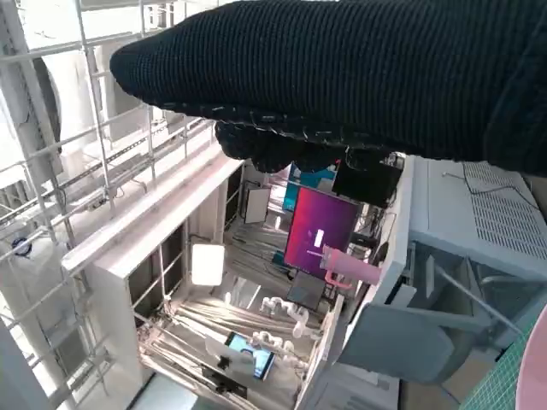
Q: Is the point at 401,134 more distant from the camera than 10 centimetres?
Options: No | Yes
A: No
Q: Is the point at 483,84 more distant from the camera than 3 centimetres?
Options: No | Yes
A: Yes
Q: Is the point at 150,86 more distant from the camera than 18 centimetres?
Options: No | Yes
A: No
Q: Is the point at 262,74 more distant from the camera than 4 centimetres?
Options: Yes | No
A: Yes
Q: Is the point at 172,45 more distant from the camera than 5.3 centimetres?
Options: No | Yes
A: Yes
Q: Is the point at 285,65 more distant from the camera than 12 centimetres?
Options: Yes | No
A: No
